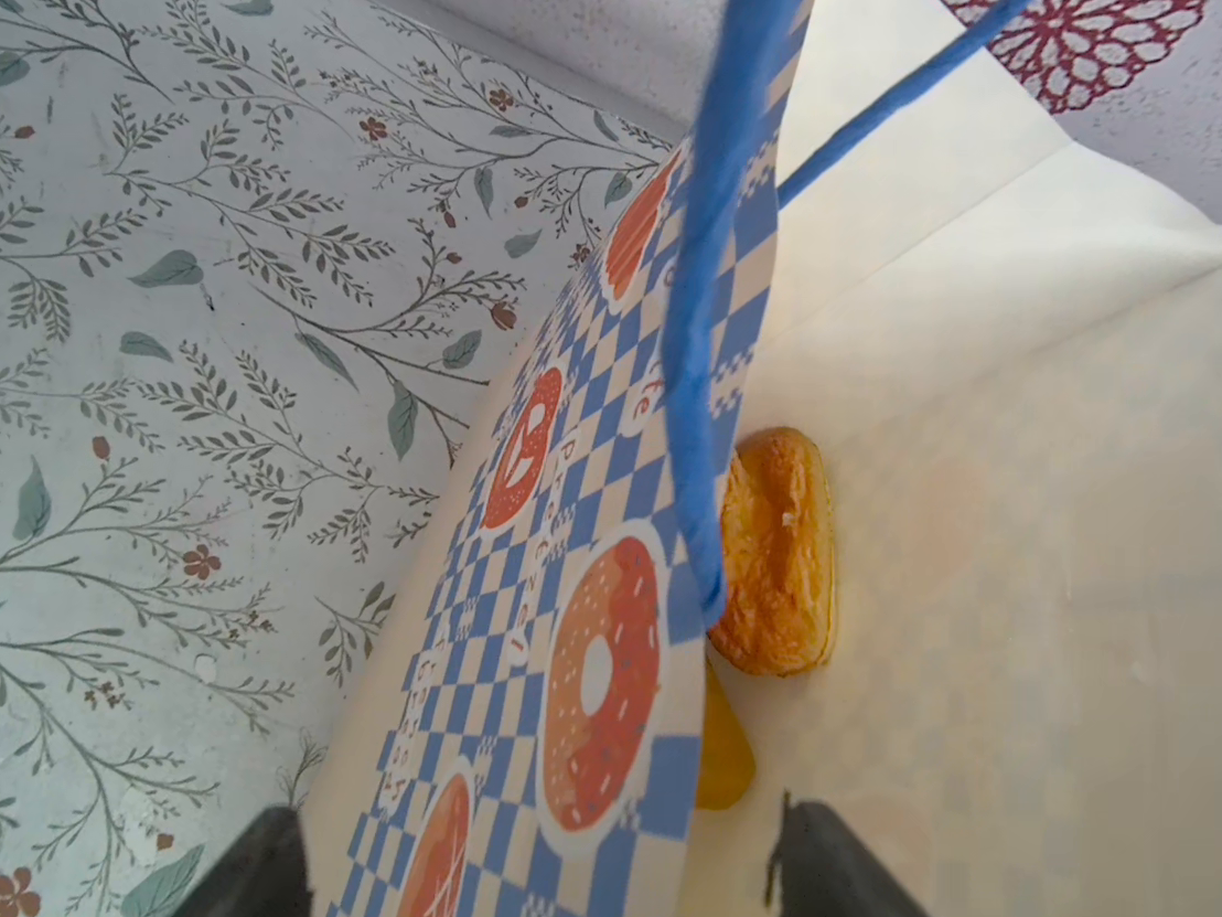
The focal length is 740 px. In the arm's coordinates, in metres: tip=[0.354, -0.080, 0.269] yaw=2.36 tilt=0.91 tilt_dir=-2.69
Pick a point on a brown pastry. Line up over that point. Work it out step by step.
Brown pastry: pixel (772, 635)
Where the gripper would land: (300, 775)
Offset right in the image ≈ 0.164 m
Offset up in the image ≈ 0.047 m
Image right, in the arm's axes = (cos(yaw), sin(yaw)) = (cos(2.36), sin(2.36)) = (-0.710, 0.704)
Image up, in the arm's axes = (-sin(yaw), cos(yaw)) = (-0.704, -0.710)
Move = offset right × image right + offset up × image up = 0.164 × (-0.710, 0.704) + 0.047 × (-0.704, -0.710) = (-0.150, 0.082) m
New position = tip + move = (0.354, -0.080) + (-0.150, 0.082) = (0.204, 0.002) m
Length of the move = √((-0.150)² + 0.082²) = 0.171 m
Lined up to begin with (within 0.02 m)? 0.171 ≥ 0.02, so no
